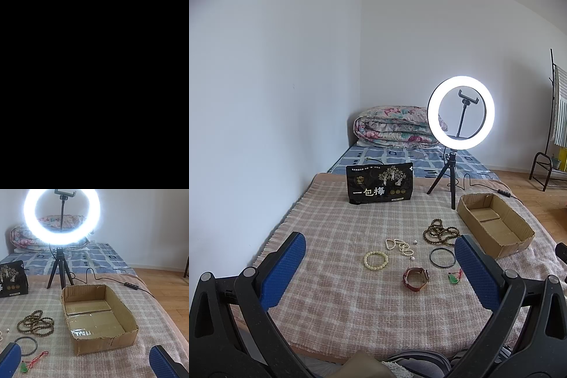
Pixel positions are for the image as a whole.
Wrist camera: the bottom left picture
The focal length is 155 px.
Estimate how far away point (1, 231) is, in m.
1.085
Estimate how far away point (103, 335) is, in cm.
42.0
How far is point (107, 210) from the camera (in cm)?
159.9
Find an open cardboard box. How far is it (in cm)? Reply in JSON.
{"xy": [128, 315], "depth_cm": 42.6}
